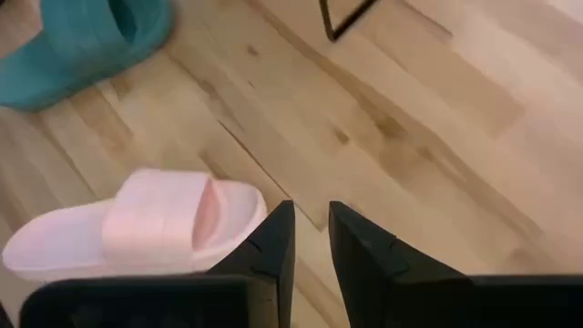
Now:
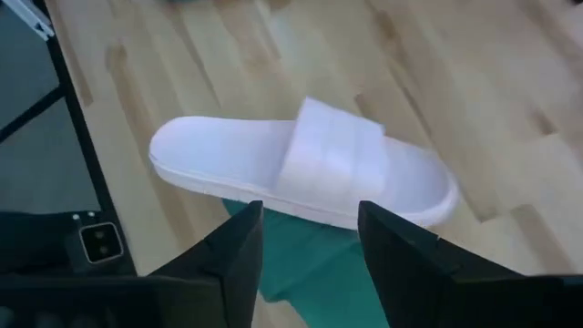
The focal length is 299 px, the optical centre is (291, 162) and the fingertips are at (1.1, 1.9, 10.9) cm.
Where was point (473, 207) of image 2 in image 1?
[310, 219]
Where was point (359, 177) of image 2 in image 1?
[171, 226]
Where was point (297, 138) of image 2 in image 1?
[113, 212]
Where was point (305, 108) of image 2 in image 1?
[129, 181]
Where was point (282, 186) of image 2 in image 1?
[110, 254]
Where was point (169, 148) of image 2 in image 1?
[25, 251]
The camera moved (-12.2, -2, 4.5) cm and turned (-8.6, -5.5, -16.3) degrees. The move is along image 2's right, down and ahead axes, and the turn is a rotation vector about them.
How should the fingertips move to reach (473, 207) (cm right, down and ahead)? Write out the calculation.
Same point in image 1: (310, 219)
Lens distortion: small
Without the rotation = (310, 219) rotated by (8.6, 5.5, 16.3) degrees = (328, 181)
Shift in x = 328 - 473 = -145 px
Pixels from centre = 328 - 291 = 37 px
Depth = (focal length · move right - pixels from centre · move ahead) / shift = (299 · (-12.2) - 37 · 4.5) / (-145) = (-3647.8 - 166.5) / (-145) = -3814.3 / (-145) = 26.3 cm
Right of the camera ≈ 16.2 cm
Down from the camera ≈ 3.9 cm
Offset = (right, down, depth) - fingertips = (16.2, 3.9, 26.3) - (1.1, 1.9, 10.9) = (15.1, 2.0, 15.4) cm
Between the fingers? no
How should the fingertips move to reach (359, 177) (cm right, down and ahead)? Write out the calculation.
Same point in image 1: (171, 226)
Lens distortion: small
Without the rotation = (171, 226) rotated by (8.6, 5.5, 16.3) degrees = (198, 149)
Shift in x = 198 - 359 = -161 px
Pixels from centre = 198 - 291 = -93 px
Depth = (focal length · move right - pixels from centre · move ahead) / shift = (299 · (-12.2) - (-93) · 4.5) / (-161) = (-3647.8 - (-418.5)) / (-161) = -3229.3 / (-161) = 20.1 cm
Right of the camera = (x - centre x) · depth / focal length = (359 - 291) · 20.1 / 299 = 4.6 cm
Down from the camera = (y - centre y) · depth / focal length = (177 - 162) · 20.1 / 299 = 1.0 cm
Offset = (right, down, depth) - fingertips = (4.6, 1.0, 20.1) - (1.1, 1.9, 10.9) = (3.5, -0.9, 9.2) cm
Between the fingers? no
